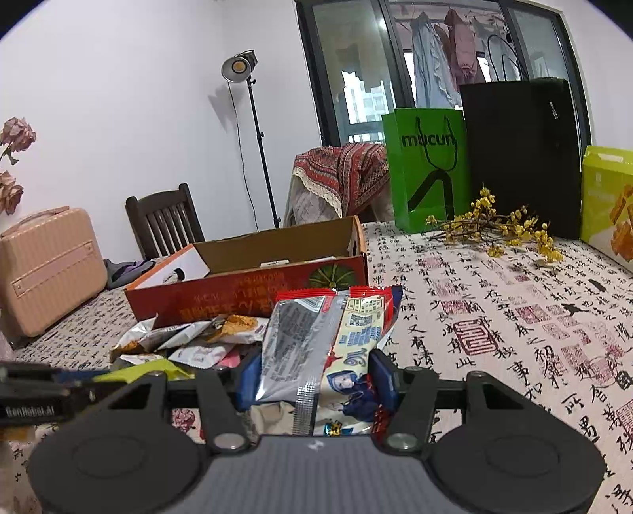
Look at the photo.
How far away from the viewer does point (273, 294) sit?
0.330 m
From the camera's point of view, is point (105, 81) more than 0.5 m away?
yes
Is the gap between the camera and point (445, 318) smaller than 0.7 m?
yes
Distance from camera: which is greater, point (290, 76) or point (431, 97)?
point (431, 97)
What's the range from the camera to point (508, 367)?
0.202 m
